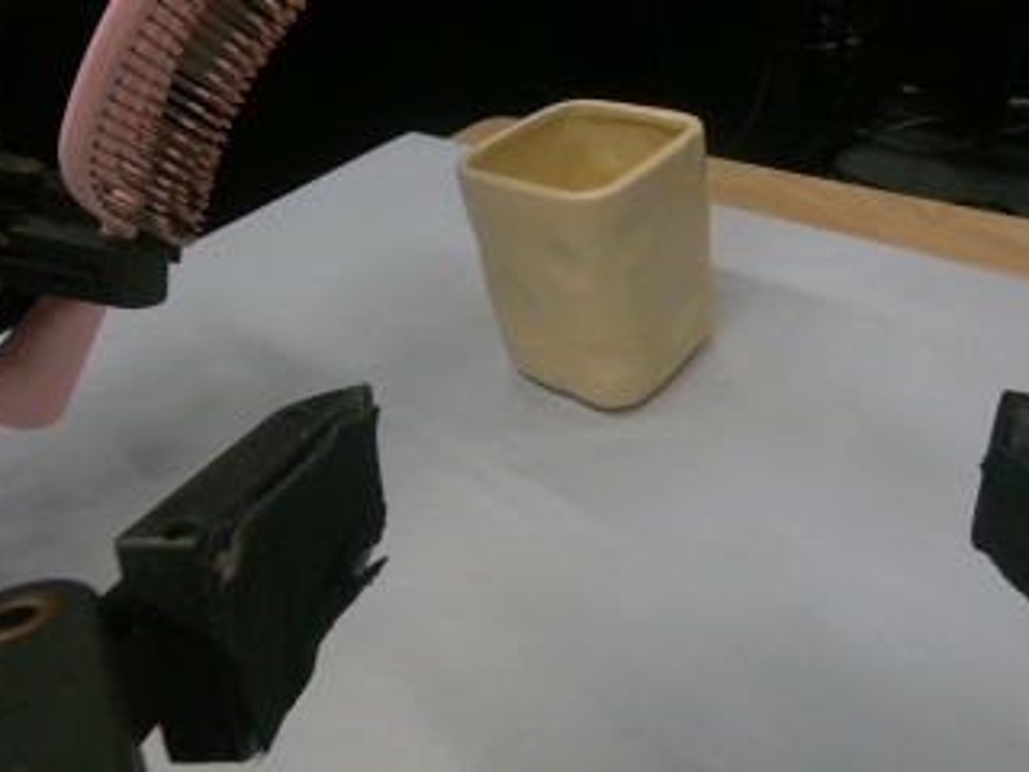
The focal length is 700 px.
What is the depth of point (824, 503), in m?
0.269
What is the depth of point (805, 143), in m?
1.712
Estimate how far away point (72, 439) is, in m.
0.364
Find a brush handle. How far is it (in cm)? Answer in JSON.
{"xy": [24, 384], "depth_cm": 24.9}
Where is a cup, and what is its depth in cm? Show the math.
Pixel: (615, 152)
Opposite edges: (578, 100), (595, 406)
Apparent span = √((595 − 578)² + (406 − 100)²) = 306 px
Physical span ≈ 13.9 cm
Depth = focal length × physical span ÷ apparent span = 700 × 13.9 ÷ 306 = 31.8 cm
